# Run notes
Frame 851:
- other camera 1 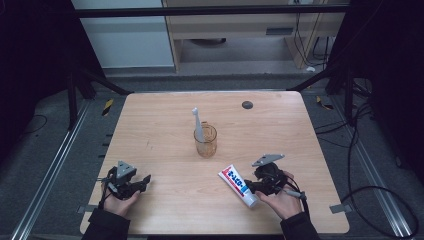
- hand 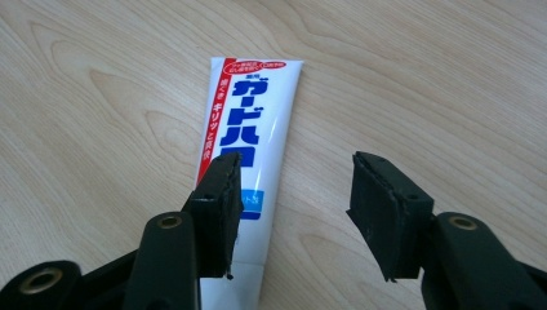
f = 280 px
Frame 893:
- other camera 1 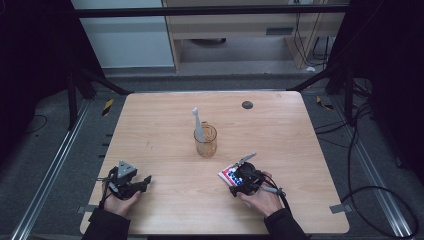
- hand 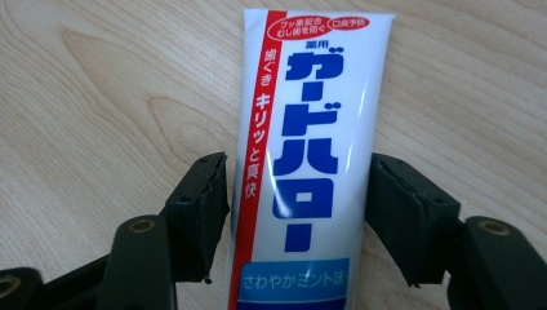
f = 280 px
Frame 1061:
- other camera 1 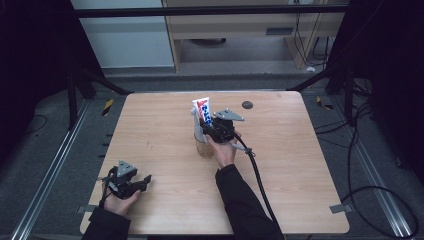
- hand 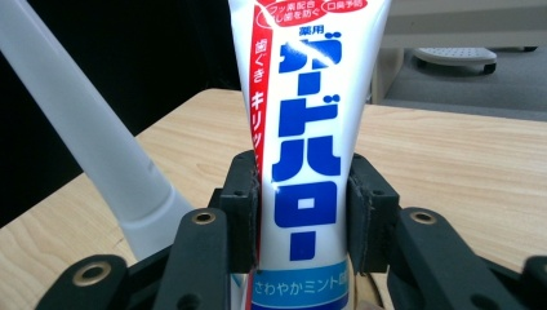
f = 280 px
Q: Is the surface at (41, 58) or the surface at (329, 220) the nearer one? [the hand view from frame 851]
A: surface at (329, 220)
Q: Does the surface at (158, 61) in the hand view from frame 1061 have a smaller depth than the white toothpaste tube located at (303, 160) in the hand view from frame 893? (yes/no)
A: No.
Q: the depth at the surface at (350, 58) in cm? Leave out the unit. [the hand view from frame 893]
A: 10.1
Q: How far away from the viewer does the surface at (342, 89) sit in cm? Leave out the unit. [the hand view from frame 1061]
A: 8.5
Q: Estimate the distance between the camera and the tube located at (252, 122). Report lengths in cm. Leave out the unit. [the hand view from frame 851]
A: 16.3
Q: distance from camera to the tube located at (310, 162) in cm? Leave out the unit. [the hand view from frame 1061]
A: 8.4
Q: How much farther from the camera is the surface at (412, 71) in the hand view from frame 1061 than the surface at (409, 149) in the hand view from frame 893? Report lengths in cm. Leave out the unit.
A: 146.6
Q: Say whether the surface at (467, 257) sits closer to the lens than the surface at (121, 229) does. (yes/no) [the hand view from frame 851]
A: Yes.
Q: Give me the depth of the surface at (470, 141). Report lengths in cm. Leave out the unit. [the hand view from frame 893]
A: 11.2
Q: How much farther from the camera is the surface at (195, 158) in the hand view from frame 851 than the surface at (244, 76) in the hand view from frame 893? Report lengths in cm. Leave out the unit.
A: 6.4
